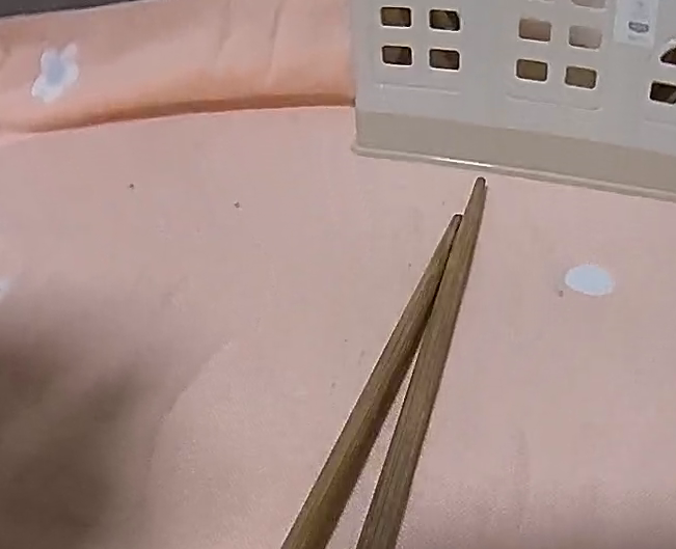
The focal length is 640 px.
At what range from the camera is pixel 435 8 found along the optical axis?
271mm

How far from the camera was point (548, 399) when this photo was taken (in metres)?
0.169

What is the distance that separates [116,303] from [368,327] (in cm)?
9.0

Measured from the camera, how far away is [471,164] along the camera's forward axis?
30.4 centimetres

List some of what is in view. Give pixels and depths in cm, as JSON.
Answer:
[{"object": "utensil holder", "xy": [549, 45], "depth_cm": 26.3}]

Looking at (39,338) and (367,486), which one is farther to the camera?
(39,338)

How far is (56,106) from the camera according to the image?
0.416 m

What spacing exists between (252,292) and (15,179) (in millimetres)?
218

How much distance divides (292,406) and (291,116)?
0.803 ft

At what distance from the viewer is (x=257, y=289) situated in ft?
0.722

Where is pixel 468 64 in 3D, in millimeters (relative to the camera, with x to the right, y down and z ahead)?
(58, -99, 281)

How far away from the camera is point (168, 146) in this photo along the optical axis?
35.0cm

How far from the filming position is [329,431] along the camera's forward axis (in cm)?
16.1

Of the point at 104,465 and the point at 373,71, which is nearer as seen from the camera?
the point at 104,465

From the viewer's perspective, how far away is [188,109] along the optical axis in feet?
1.304

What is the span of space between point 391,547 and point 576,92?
0.737 feet

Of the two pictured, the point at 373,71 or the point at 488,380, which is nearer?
the point at 488,380

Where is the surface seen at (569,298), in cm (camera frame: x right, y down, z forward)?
(7.9, 0.5, 21.2)
